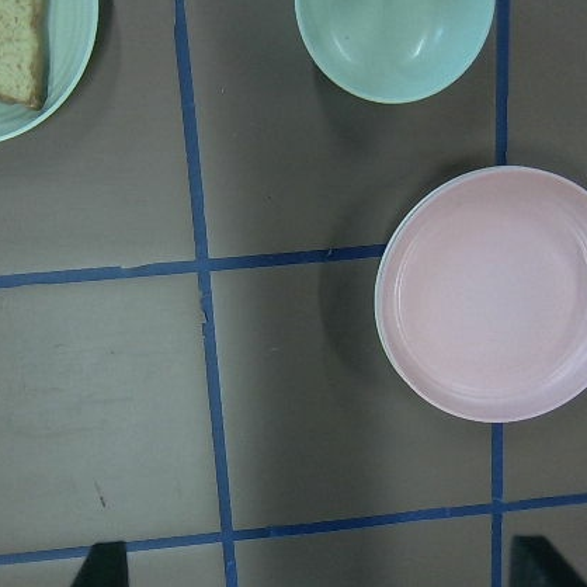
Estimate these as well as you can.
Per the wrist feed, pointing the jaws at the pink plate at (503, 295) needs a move up.
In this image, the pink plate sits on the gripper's right.
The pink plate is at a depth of 53.1 cm.
